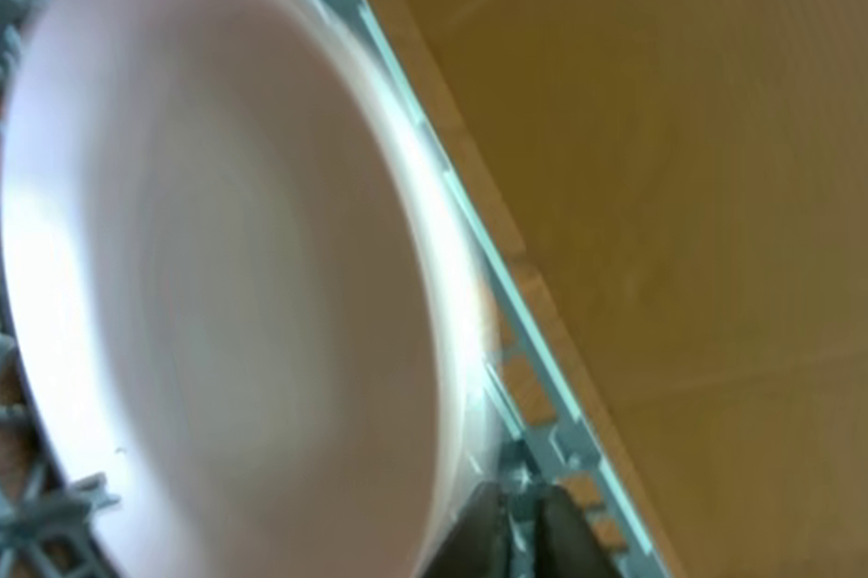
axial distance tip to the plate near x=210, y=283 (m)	0.102
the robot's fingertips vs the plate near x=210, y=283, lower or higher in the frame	lower
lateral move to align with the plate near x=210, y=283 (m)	0.099 to the left
